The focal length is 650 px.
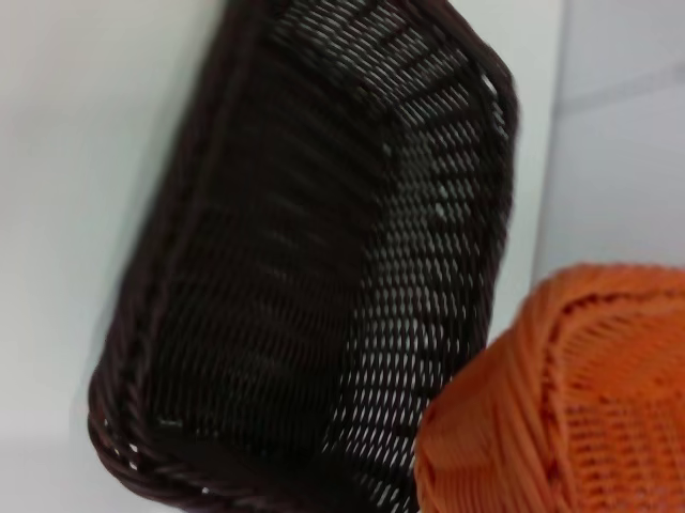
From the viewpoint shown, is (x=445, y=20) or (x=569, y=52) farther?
(x=569, y=52)

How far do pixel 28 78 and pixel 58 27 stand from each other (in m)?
0.031

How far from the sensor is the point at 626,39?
23.49 inches

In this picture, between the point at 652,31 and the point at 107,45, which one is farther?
the point at 652,31

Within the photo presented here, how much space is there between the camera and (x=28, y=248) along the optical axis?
29.9 centimetres

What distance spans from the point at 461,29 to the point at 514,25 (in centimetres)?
22.0

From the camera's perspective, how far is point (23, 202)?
29.7cm

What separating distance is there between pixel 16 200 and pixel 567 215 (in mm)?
468

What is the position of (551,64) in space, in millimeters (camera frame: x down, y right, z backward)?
(-189, 197, -636)

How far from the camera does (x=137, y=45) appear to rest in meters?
0.339

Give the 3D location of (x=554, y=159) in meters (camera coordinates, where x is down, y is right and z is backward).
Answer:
(-0.094, 0.195, -0.619)

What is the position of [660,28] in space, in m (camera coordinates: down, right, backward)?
(-0.203, 0.274, -0.575)

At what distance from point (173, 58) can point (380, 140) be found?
0.168m

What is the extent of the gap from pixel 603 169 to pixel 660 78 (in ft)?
0.291

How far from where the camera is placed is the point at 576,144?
601mm

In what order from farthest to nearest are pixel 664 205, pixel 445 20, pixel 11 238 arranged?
1. pixel 664 205
2. pixel 445 20
3. pixel 11 238

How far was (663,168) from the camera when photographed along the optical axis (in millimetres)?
539

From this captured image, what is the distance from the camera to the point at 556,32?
2.095 ft

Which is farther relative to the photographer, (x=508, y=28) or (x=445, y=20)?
(x=508, y=28)

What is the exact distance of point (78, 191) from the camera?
315mm

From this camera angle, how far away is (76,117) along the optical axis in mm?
315

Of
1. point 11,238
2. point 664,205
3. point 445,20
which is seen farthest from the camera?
point 664,205

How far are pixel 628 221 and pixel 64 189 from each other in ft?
1.464
